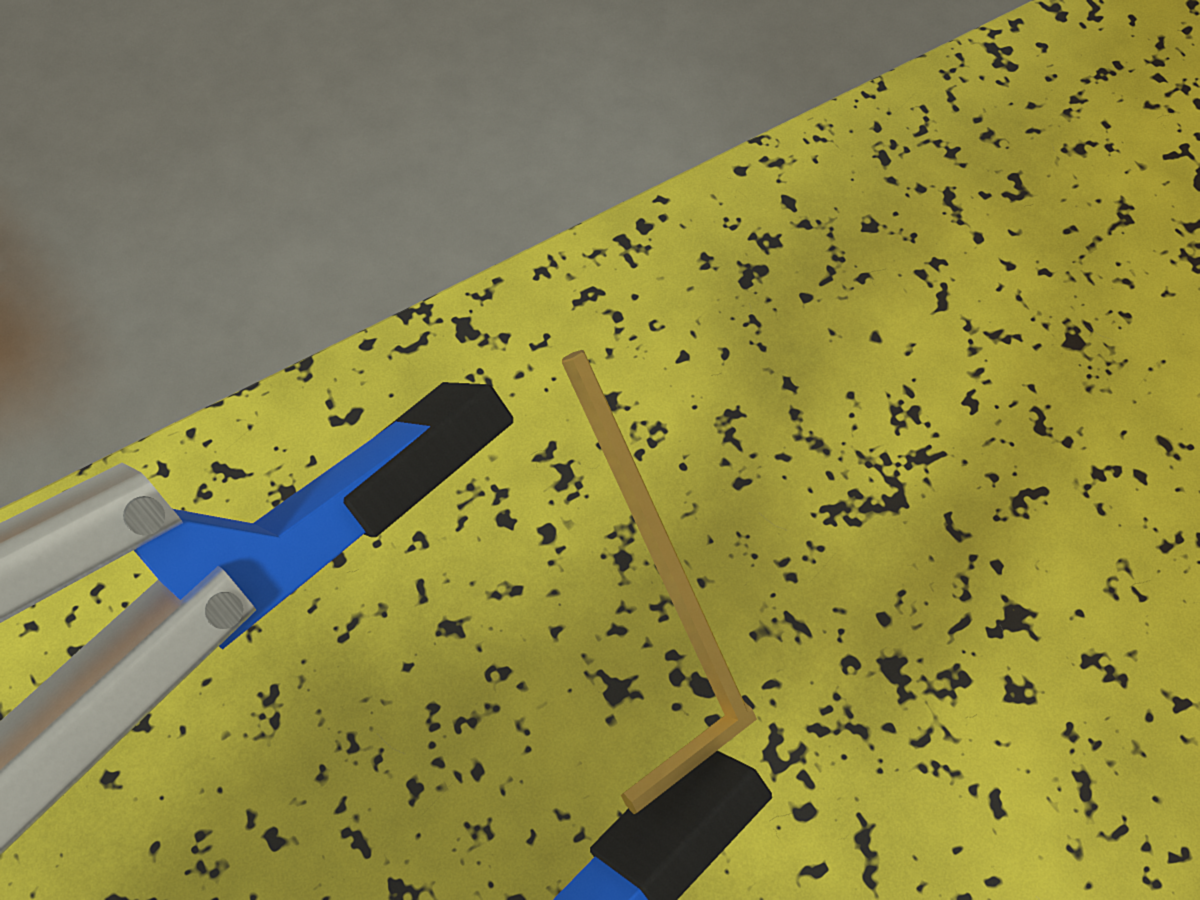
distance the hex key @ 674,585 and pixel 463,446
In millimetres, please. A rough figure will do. 45 millimeters
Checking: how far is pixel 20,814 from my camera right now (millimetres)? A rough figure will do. 145 millimeters
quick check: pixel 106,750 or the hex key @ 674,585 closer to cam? pixel 106,750
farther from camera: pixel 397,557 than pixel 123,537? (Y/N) Y
